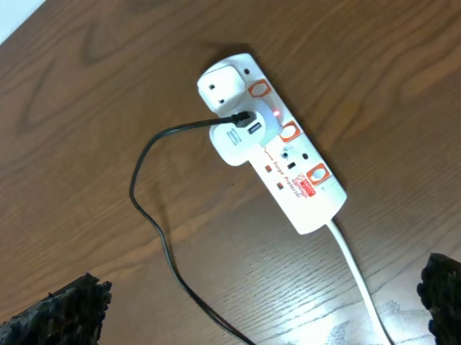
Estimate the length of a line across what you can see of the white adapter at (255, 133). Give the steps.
Physical size ≈ 20.6 cm
Edge pixels: (210, 68), (320, 227)
Apparent size = √((320 - 210)² + (227 - 68)²) = 193 px
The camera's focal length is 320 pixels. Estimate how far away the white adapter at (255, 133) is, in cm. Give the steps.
Depth = focal length × physical size / apparent size = 320 × 20.6 / 193 = 34.2 cm
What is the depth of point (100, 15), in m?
0.392
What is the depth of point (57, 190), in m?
0.432
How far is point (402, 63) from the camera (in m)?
0.332
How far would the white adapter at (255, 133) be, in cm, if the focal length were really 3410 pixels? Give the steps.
Depth = focal length × physical size / apparent size = 3410 × 20.6 / 193 = 364.0 cm
